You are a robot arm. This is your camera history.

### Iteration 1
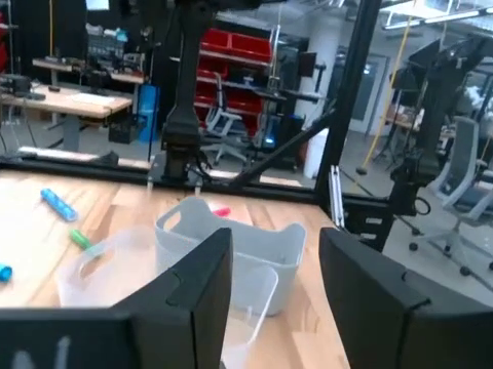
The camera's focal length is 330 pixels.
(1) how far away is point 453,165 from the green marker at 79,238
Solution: about 9.3 feet
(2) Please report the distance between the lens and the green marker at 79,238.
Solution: about 1.6 feet
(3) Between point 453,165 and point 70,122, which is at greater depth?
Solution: point 453,165

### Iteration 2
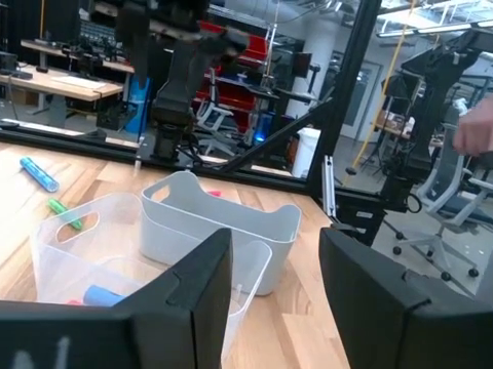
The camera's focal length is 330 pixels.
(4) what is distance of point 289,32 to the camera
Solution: about 13.9 feet

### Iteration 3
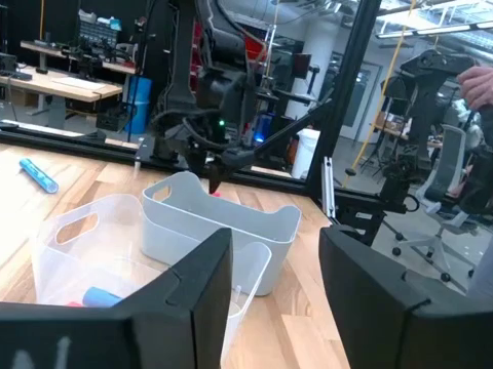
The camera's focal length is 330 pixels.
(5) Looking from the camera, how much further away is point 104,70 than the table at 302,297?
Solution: about 10.8 feet
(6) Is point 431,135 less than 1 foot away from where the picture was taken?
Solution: no
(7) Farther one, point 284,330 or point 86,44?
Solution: point 86,44
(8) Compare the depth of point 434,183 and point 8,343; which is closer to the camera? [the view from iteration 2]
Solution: point 8,343

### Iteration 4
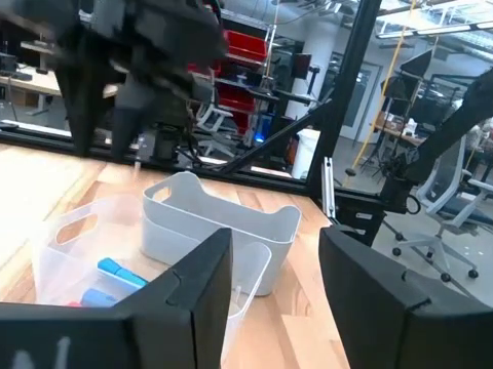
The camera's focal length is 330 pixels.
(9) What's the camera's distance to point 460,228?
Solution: about 7.9 feet
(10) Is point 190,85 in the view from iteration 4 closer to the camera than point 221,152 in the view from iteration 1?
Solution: yes
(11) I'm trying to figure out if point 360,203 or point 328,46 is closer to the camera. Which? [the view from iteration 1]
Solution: point 360,203
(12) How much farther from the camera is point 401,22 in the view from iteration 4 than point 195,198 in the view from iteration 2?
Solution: 13.0 feet
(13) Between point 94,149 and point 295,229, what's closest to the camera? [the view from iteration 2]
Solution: point 295,229
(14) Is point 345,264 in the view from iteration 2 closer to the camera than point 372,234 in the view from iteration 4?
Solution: yes
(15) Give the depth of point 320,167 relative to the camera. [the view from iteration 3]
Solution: about 2.6 feet
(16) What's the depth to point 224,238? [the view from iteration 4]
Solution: about 0.3 feet
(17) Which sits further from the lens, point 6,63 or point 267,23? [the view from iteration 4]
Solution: point 267,23
